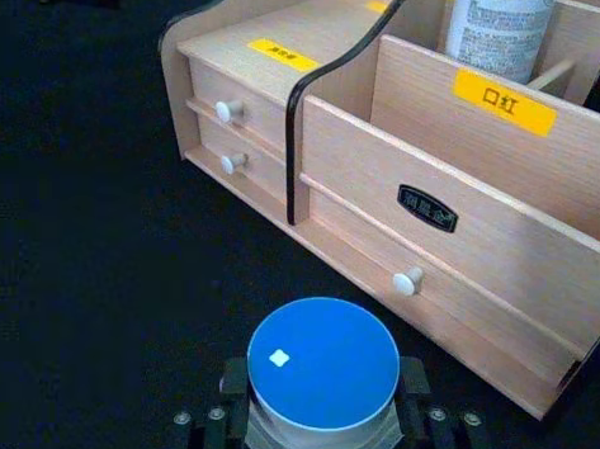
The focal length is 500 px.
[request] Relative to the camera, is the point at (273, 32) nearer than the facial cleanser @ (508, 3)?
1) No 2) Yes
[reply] 1) No
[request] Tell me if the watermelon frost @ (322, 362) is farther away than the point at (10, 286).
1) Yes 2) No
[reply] 2) No
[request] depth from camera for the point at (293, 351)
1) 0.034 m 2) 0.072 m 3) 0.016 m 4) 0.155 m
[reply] 4) 0.155 m
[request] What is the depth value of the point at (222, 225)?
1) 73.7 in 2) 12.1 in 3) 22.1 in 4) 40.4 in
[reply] 2) 12.1 in
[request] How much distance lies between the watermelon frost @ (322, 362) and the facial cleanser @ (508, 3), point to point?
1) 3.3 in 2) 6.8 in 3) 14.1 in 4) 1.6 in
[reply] 2) 6.8 in
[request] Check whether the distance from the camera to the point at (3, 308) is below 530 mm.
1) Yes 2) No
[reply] 1) Yes
